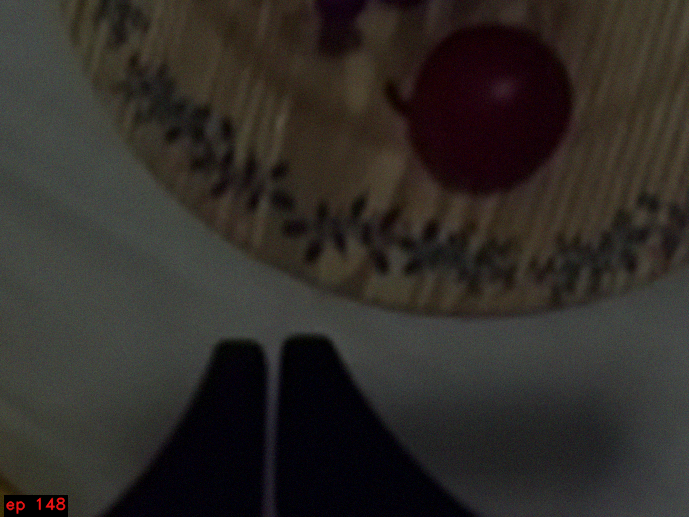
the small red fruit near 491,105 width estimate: 56 mm
